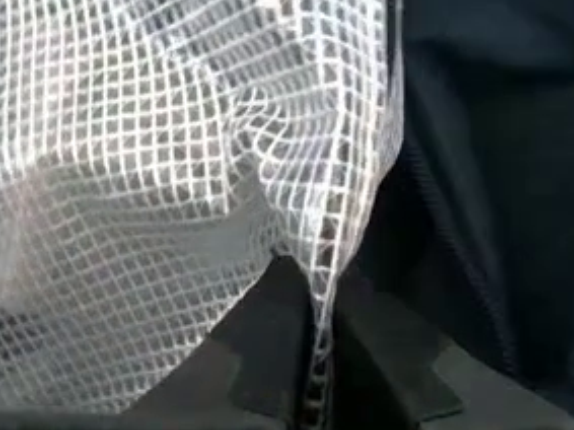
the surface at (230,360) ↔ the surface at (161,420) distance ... 3.3 centimeters
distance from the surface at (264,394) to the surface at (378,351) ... 1.5 centimeters
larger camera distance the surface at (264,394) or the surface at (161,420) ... the surface at (264,394)
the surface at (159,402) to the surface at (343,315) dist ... 2.9 centimeters
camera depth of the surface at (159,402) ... 6.0 centimeters
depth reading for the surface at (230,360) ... 6.9 centimeters
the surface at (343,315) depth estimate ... 8.3 centimeters
